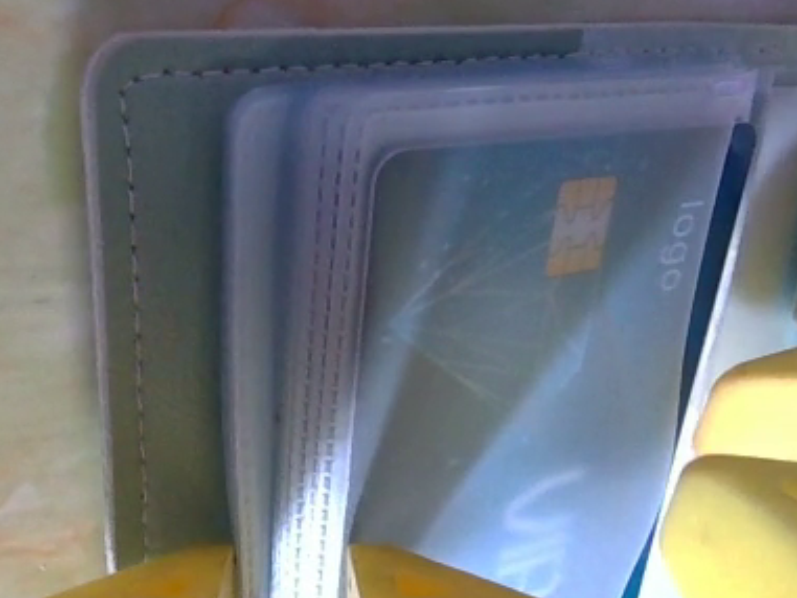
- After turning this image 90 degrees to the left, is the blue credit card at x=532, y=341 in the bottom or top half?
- Top
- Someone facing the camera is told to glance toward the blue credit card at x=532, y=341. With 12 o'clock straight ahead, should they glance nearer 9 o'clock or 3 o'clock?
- 9 o'clock
